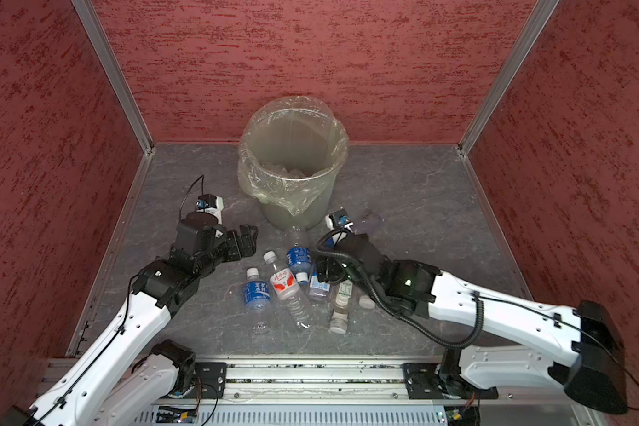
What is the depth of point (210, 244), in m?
0.60
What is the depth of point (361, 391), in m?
0.75
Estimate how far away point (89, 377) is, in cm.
43.1
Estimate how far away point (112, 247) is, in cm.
103.0
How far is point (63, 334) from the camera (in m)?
0.83
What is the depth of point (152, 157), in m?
1.23
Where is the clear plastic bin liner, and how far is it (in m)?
(290, 146), 1.024 m
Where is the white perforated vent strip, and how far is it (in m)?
(206, 418), 0.712 m
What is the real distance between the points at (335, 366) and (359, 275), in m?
0.36
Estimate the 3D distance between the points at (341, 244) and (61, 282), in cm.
71.2
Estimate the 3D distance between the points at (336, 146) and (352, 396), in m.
0.58
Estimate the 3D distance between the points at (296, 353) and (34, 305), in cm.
59.7
